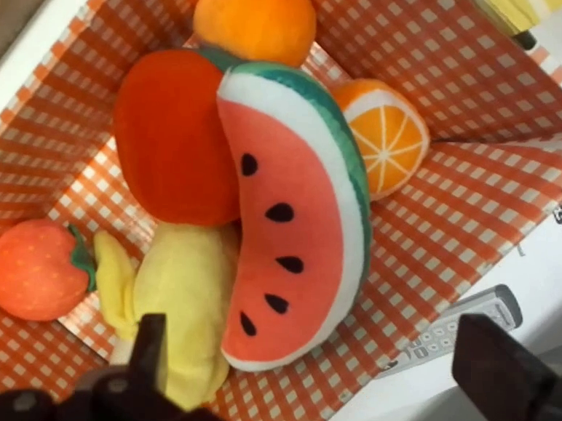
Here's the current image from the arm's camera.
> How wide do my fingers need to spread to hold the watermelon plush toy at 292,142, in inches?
About 2 in.
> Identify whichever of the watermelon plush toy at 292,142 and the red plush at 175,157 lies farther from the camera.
It would be the red plush.
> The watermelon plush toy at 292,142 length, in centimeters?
Maybe 12 cm.
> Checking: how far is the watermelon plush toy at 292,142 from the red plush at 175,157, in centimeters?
The distance is about 6 cm.
